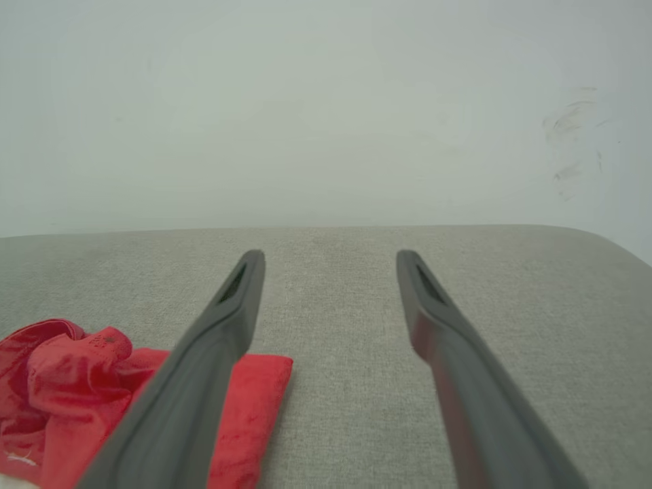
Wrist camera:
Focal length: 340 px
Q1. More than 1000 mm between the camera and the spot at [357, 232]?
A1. no

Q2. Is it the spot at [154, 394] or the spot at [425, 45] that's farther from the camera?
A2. spot at [425, 45]

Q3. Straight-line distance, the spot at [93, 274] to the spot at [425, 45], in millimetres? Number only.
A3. 595

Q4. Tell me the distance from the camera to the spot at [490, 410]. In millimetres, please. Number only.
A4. 63

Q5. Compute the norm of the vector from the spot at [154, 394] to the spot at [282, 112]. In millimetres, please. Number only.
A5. 618

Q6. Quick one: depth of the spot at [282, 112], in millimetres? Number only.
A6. 612

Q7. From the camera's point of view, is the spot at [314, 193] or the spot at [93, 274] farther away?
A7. spot at [314, 193]

